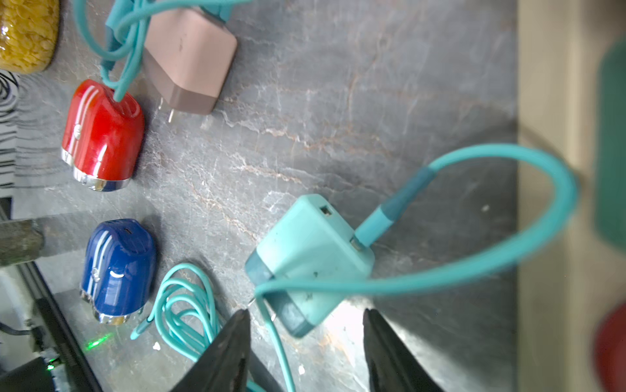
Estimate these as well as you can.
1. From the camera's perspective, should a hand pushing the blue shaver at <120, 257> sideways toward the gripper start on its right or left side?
left
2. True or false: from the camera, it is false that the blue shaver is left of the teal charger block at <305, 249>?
false
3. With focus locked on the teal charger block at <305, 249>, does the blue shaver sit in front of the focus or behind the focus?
behind the focus
